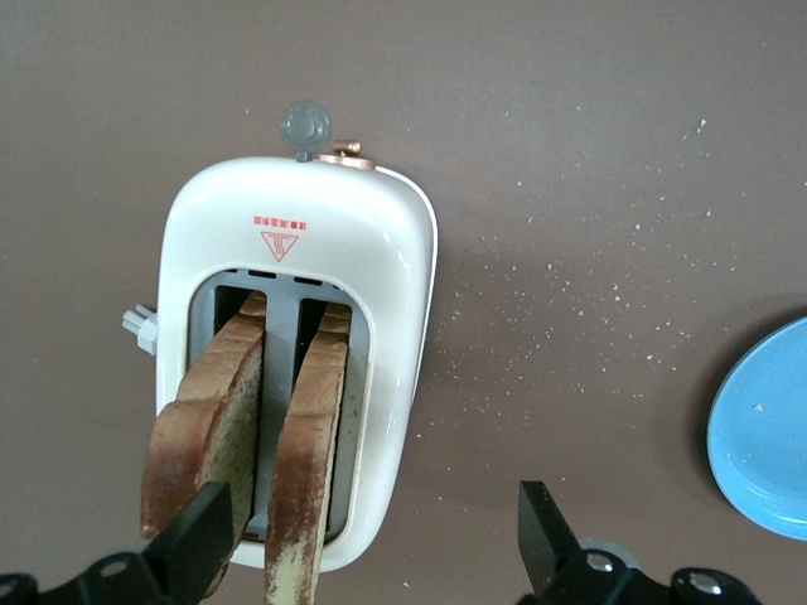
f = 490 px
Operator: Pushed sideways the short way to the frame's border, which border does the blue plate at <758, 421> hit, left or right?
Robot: right
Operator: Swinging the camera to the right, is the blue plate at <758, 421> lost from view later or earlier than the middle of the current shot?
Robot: later
